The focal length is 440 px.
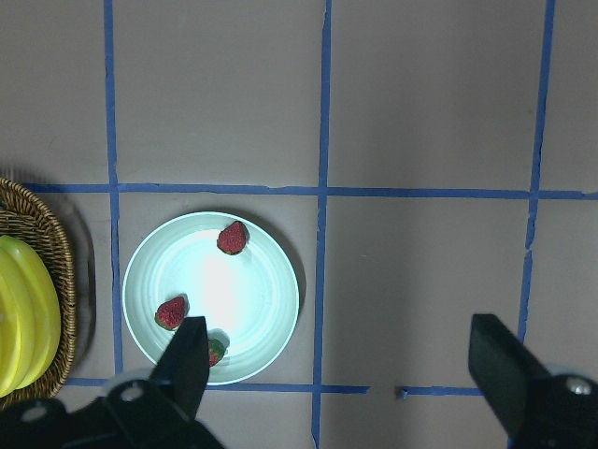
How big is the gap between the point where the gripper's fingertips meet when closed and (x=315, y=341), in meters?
0.372

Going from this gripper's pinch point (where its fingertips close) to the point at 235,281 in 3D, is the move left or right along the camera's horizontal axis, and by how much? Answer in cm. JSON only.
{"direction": "left", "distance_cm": 9.2}

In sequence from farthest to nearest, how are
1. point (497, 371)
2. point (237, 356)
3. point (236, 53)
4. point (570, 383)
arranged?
point (237, 356)
point (236, 53)
point (497, 371)
point (570, 383)

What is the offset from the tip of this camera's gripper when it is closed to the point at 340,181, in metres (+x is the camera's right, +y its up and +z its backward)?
(0.027, 0.086, -0.334)

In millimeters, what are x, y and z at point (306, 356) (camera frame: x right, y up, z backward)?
(-1, -159, -519)

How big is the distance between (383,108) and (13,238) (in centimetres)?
43.5

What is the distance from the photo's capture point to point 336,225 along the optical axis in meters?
0.499

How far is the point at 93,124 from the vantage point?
488 millimetres

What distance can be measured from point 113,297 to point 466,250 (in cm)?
41.4

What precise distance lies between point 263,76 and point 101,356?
1.247 ft

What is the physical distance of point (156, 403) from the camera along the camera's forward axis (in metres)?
0.097

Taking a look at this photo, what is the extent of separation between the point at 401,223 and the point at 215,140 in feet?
0.752

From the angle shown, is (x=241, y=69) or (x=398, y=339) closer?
(x=241, y=69)

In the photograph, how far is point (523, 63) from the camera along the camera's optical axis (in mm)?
475

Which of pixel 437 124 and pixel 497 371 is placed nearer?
pixel 497 371

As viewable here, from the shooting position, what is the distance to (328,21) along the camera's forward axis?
1.547 feet

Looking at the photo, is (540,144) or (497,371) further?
(540,144)

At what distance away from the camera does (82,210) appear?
0.501 metres

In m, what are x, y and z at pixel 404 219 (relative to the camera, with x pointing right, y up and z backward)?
(0.111, 0.004, -0.497)

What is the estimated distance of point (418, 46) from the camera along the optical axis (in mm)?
474

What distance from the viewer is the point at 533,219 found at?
0.496 m

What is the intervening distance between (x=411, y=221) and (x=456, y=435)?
0.270 metres

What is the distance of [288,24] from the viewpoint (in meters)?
0.472

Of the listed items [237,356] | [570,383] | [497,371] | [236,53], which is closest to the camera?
[570,383]

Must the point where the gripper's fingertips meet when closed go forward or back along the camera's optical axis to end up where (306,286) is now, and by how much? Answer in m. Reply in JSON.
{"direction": "forward", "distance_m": 0.349}

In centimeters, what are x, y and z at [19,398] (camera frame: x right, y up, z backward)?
(-33.5, -20.6, -50.7)

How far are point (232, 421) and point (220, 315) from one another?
0.136m
